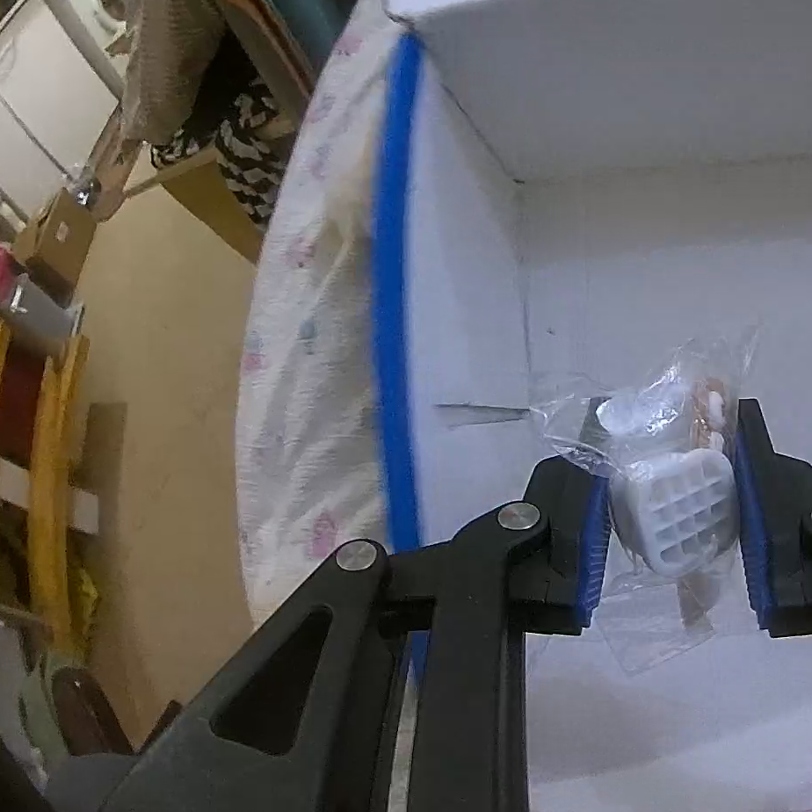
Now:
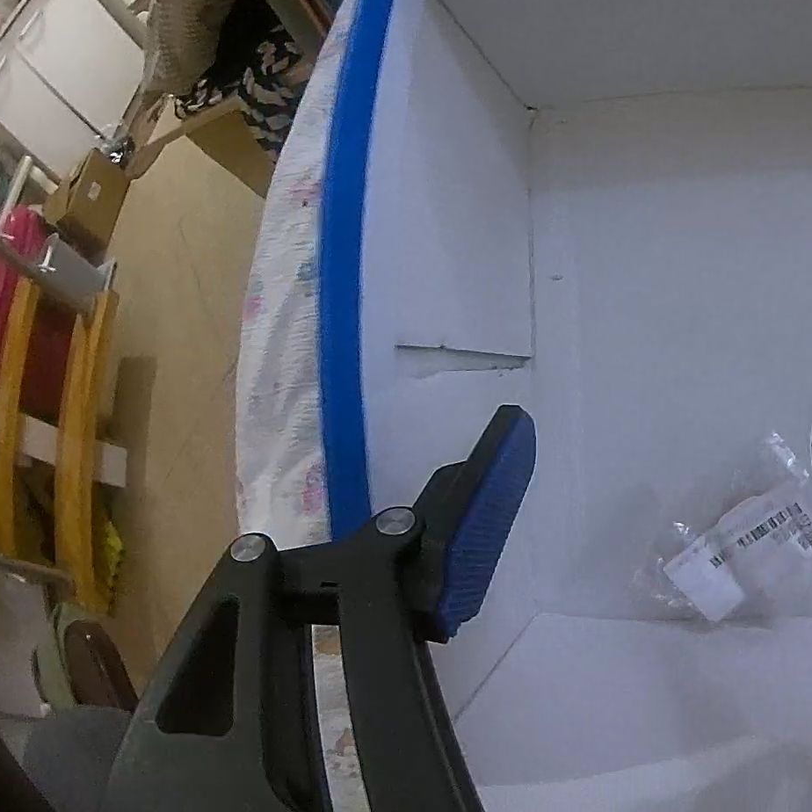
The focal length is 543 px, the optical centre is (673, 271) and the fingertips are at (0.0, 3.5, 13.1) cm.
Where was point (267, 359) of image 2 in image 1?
[271, 413]
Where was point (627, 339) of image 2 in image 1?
[613, 392]
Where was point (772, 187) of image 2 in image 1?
[739, 253]
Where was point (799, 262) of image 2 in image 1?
[764, 320]
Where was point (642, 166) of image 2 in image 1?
[622, 236]
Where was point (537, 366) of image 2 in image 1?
[534, 417]
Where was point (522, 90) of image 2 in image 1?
[513, 167]
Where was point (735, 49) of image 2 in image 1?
[704, 130]
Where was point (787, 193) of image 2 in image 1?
[753, 258]
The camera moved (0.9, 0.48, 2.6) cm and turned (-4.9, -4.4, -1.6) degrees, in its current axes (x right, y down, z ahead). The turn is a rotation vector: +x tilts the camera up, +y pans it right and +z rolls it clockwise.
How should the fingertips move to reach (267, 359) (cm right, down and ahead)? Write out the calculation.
Match in image 1: (271, 413)
Lens distortion: too large to triangulate
Estimated depth: about 22.2 cm
Right of the camera: about -21.2 cm
Down from the camera: about 4.6 cm
Offset = (right, down, depth) - fingertips = (-21.2, 4.6, 22.2) - (0.0, 3.5, 13.1) = (-21.2, 1.1, 9.1) cm
Between the fingers? no
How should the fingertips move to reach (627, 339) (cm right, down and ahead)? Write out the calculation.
Match in image 1: (613, 392)
Lens distortion: small
With the camera's turn undone = (613, 392) rotated by (4.9, 4.4, 1.6) degrees = (653, 342)
Disparity in x = 653 - 627 = 26 px
Pixels from centre = 653 - 673 = -20 px
Depth = (focal length * move right - pixels from centre * move ahead) / disparity = (543 * 0.9 - (-20) * 2.6) / 26 = (488.7 - (-52)) / 26 = 540.7 / 26 = 20.8 cm
Right of the camera = (x - centre x) * depth / focal length = (627 - 673) * 20.8 / 543 = -1.8 cm
Down from the camera = (y - centre y) * depth / focal length = (339 - 271) * 20.8 / 543 = 2.6 cm
Offset = (right, down, depth) - fingertips = (-1.8, 2.6, 20.8) - (0.0, 3.5, 13.1) = (-1.8, -0.9, 7.7) cm
Between the fingers? no
